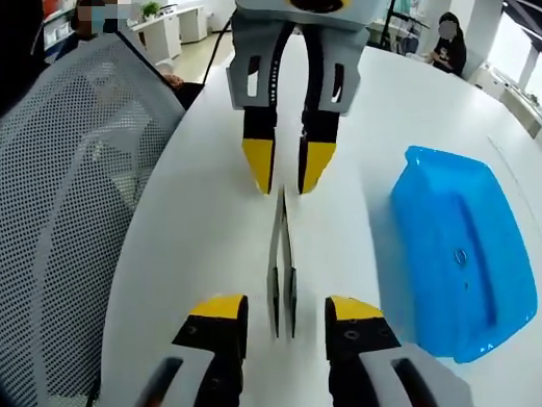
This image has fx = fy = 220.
Seen from the camera, the spot at (136, 74) lies at a depth of seven inches.
When the spot at (422, 316) and the spot at (341, 21) are compared by camera distance, the farther is the spot at (422, 316).
Along the optical axis, the spot at (453, 131) is offset behind the spot at (161, 240) by four inches.
Judging by eye, the spot at (279, 201) is seven inches from the camera.
The camera sees the spot at (339, 262) at a depth of six inches.
